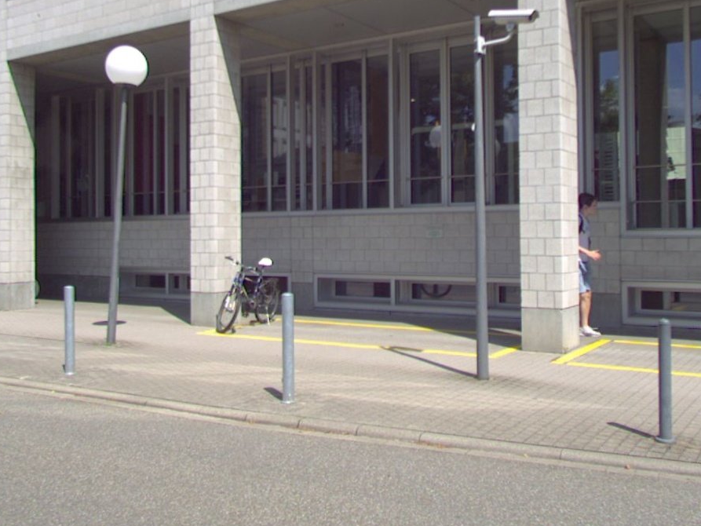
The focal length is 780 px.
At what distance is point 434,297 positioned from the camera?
13.5m

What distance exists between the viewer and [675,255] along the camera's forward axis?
1083 centimetres

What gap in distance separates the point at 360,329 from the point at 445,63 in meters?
6.48

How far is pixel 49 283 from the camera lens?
18.2 metres

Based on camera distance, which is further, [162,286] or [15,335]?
[162,286]

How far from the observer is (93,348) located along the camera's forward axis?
10.7 metres

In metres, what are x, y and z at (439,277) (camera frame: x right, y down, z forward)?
(1.45, 0.22, 12.77)

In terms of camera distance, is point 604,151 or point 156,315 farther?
point 156,315

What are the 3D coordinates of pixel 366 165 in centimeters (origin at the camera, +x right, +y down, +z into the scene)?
(27, -170, 1394)

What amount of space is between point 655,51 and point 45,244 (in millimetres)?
13746

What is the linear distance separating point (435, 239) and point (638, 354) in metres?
4.31

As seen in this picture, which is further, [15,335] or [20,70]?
[20,70]

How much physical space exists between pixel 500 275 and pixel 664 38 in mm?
5780

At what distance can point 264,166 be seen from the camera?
1510cm

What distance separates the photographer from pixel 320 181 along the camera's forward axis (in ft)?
55.0

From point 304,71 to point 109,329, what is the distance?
230 inches

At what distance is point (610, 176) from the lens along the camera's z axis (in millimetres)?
11999

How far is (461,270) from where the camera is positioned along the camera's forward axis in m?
12.6

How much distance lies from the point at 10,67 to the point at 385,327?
8847 millimetres

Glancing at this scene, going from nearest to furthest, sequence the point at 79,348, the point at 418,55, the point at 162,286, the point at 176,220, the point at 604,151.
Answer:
the point at 79,348 < the point at 604,151 < the point at 418,55 < the point at 176,220 < the point at 162,286

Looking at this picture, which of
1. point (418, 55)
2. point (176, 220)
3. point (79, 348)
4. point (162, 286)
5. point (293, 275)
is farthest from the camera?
point (162, 286)

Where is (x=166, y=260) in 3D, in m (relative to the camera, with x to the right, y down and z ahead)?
(-3.82, -0.07, 16.11)

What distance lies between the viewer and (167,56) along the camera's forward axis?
46.5 feet
